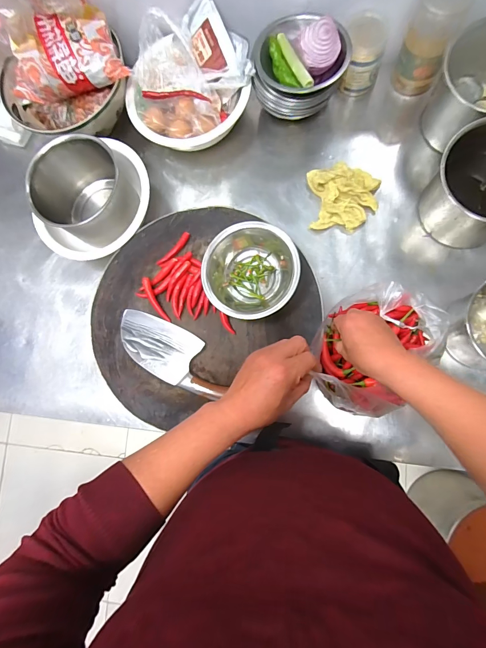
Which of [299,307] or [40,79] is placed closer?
[299,307]

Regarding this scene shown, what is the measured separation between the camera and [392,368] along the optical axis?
37.4 centimetres

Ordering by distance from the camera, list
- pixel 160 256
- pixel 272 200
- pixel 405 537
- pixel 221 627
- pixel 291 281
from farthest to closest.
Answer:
pixel 272 200 → pixel 160 256 → pixel 291 281 → pixel 405 537 → pixel 221 627

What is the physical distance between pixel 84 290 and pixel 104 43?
0.452 meters

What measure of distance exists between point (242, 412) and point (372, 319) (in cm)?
21.0

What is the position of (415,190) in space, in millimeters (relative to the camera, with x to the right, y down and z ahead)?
(366, -281, 696)

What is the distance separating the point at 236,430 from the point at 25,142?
2.774ft

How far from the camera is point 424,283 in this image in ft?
2.002

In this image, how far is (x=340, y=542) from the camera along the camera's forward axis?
9.85 inches

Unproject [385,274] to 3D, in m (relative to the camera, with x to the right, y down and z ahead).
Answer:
(0.273, -0.094, 0.621)

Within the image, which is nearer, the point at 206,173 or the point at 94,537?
the point at 94,537

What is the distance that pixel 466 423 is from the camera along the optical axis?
1.041 ft

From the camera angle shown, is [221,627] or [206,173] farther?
[206,173]

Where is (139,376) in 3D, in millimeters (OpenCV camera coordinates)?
(-181, 93, 558)

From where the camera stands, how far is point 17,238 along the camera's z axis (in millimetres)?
742

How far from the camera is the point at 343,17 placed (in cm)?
65.0

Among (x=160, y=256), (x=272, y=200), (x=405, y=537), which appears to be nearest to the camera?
(x=405, y=537)

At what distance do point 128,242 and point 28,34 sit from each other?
40.1 centimetres

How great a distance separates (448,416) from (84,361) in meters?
0.627

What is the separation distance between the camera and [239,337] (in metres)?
0.560

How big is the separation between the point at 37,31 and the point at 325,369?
785 mm

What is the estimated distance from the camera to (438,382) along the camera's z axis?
346mm

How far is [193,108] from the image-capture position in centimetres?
64.8
